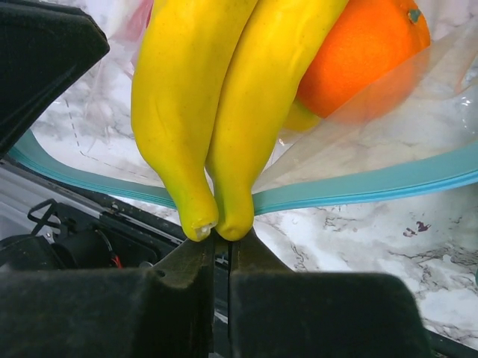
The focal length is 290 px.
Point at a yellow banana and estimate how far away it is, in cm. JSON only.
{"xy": [282, 36], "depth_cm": 11.4}
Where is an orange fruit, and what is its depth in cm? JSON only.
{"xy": [376, 35], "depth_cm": 13.3}
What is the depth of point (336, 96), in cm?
14.5
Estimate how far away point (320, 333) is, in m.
0.029
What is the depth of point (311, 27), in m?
0.116
